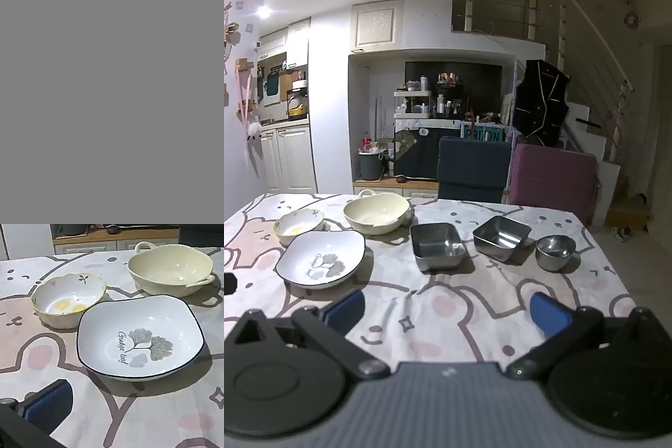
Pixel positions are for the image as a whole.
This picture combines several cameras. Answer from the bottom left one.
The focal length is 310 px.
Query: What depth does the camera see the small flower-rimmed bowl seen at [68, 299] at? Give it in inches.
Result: 24.6
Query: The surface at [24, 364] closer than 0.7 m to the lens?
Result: Yes
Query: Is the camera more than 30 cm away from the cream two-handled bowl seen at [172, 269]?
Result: Yes
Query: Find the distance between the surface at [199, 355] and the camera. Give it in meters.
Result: 0.462
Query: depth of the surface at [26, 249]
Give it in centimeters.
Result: 237.2
